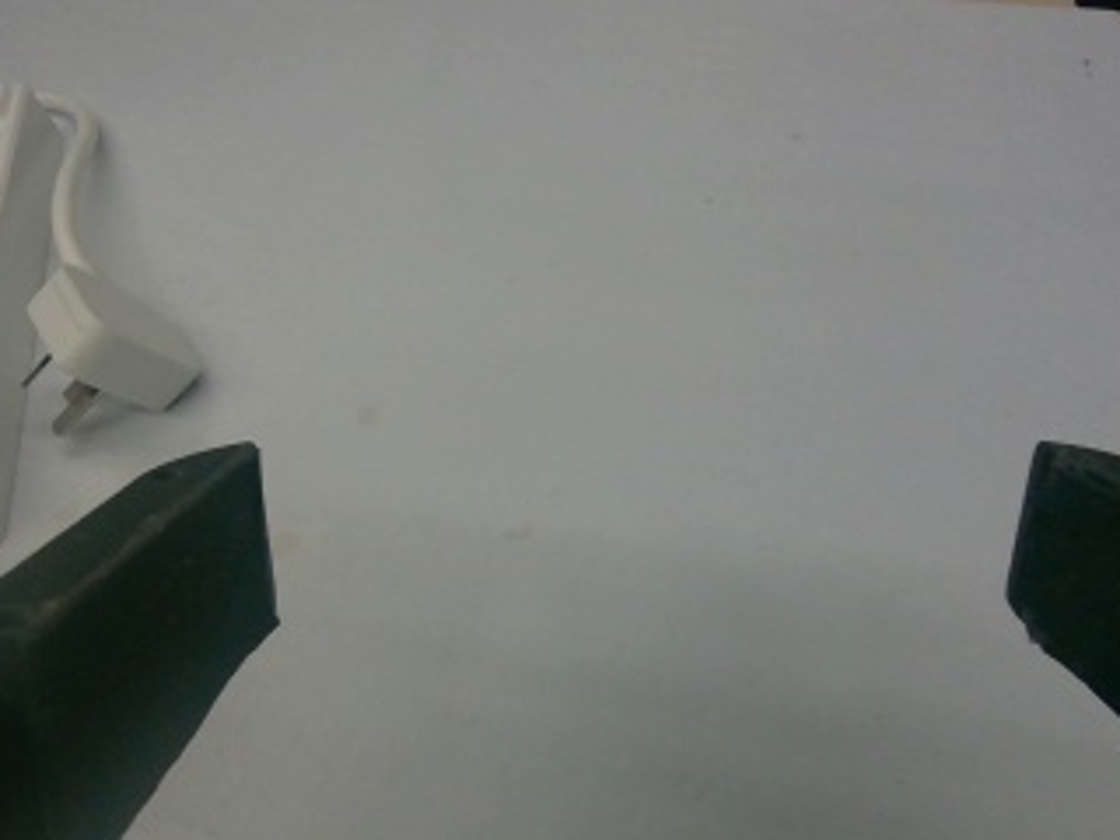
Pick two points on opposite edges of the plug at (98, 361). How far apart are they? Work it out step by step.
True size ~ 4.0 cm
Edges: (35, 298), (144, 407)
Apparent size = sqrt((144 - 35)**2 + (407 - 298)**2) = 154 px
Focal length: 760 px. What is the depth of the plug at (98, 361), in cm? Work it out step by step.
Depth = focal length * true size / apparent size = 760 * 4.0 / 154 = 19.7 cm
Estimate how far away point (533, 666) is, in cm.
16.4
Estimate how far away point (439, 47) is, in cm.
35.0
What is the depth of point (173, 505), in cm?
7.4
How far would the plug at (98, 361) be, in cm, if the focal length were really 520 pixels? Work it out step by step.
Depth = focal length * true size / apparent size = 520 * 4.0 / 154 = 13.5 cm
